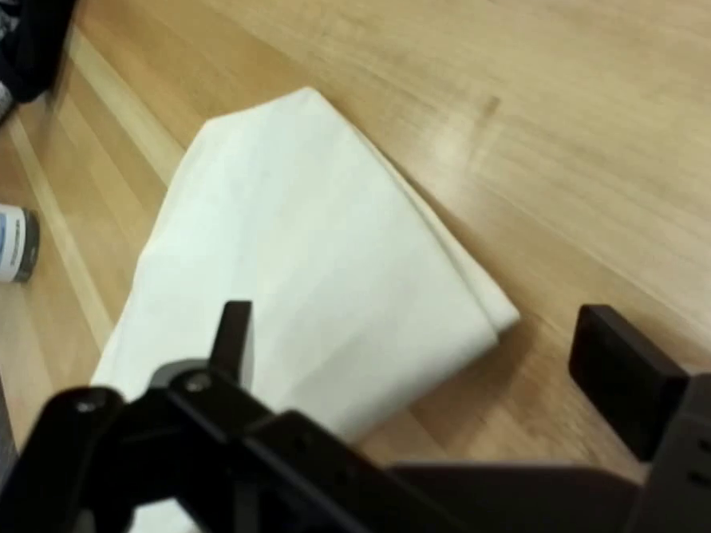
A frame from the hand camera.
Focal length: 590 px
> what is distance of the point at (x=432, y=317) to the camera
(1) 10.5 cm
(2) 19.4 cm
2
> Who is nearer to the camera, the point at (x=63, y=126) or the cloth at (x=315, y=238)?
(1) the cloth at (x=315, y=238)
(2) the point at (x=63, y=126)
1
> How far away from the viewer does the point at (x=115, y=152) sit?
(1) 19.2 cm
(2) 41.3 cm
2
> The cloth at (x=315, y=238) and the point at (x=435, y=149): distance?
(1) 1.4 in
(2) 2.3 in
2
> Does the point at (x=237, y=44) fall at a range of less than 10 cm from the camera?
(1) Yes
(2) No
2
